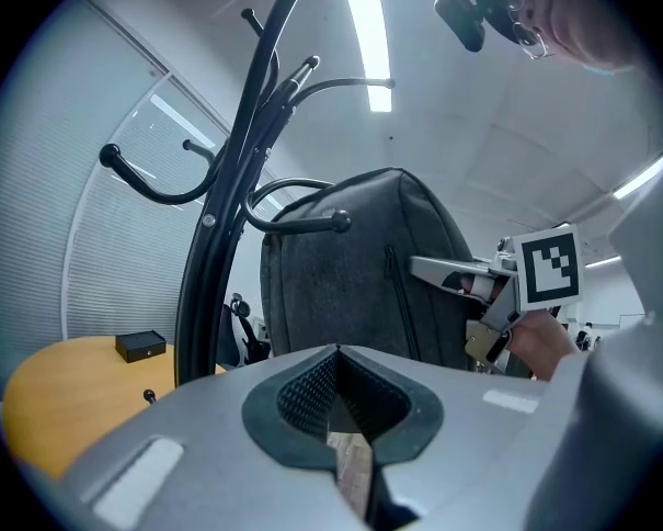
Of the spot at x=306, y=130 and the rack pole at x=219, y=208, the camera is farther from the spot at x=306, y=130.
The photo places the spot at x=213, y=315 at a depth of 14.0 centimeters.
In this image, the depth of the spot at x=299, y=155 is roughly 193.9 centimeters.
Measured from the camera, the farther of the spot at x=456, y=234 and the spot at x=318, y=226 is the spot at x=456, y=234.
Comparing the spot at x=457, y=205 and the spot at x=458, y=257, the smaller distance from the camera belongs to the spot at x=458, y=257.
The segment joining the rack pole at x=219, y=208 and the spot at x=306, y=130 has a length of 252.4 centimeters.
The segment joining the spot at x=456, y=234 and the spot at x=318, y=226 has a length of 15.9 centimeters.
